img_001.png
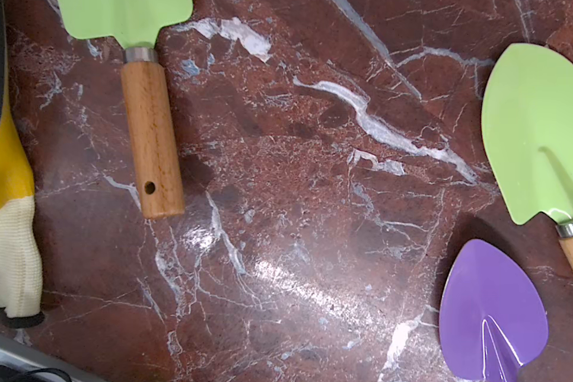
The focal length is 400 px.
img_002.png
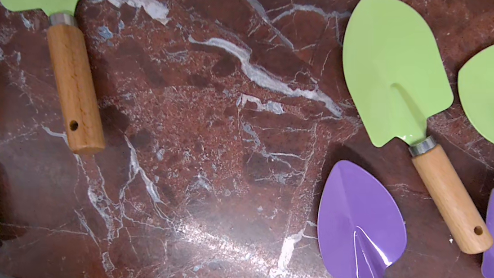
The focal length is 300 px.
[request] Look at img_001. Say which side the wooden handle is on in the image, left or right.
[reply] left
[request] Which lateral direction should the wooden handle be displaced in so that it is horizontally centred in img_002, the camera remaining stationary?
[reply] left
